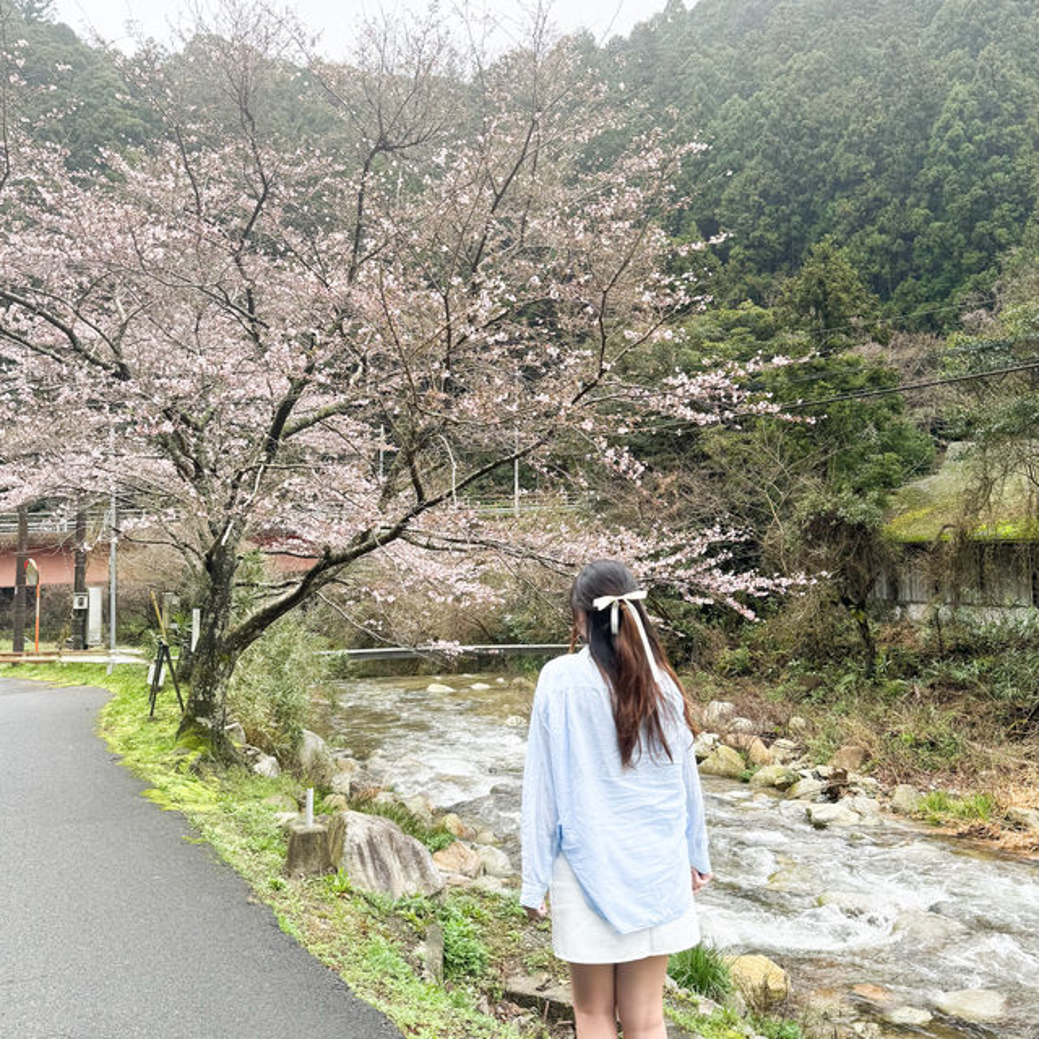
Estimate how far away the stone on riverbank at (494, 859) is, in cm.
680.9
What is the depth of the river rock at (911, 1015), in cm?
470.3
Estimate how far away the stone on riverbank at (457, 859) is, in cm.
630.5
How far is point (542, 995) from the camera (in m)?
3.727
